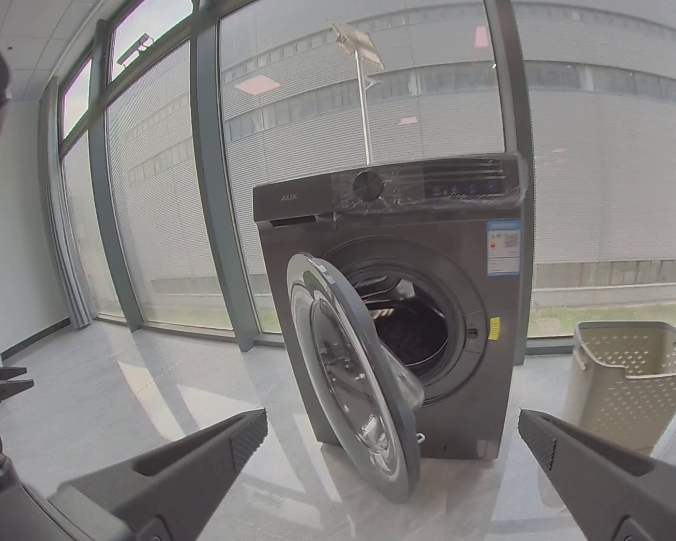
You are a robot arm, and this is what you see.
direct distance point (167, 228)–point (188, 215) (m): 0.272
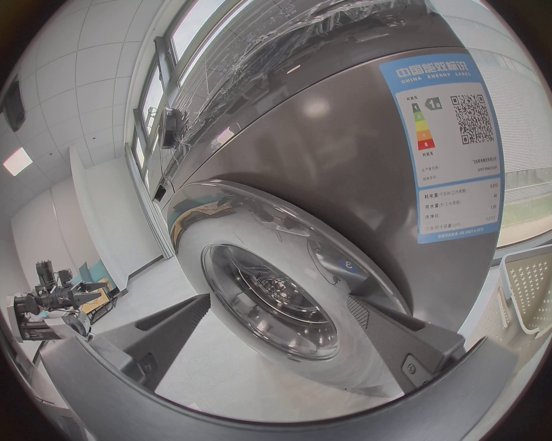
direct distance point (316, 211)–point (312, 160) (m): 0.034
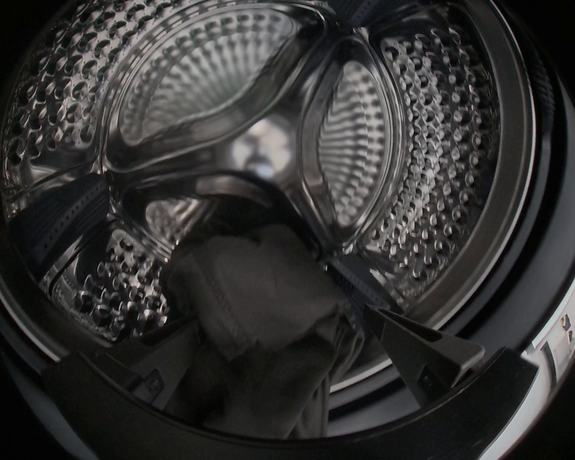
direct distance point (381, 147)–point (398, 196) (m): 0.103
